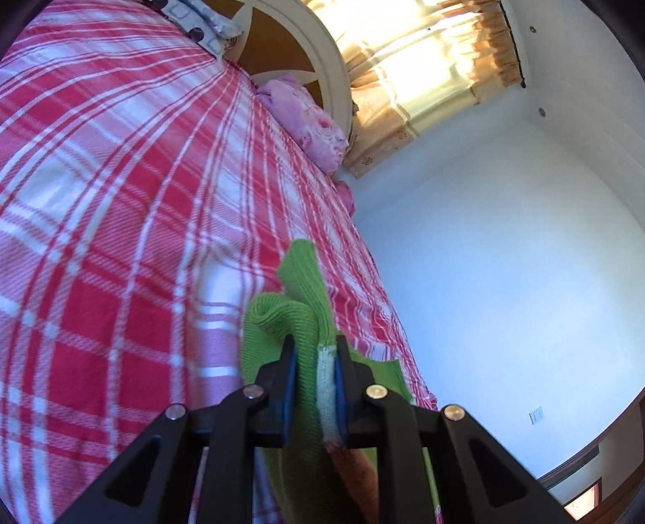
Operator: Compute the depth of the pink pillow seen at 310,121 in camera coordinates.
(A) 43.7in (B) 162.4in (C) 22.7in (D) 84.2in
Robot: A
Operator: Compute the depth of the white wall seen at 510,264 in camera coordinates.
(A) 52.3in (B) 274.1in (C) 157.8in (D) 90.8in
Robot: A
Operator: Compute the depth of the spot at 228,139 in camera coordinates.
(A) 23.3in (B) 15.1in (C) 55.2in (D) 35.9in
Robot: B
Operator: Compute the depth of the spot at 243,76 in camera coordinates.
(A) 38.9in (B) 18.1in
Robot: A
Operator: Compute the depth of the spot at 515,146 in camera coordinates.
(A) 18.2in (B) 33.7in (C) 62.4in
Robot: C
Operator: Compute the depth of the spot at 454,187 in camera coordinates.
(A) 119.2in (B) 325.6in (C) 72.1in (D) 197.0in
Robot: C
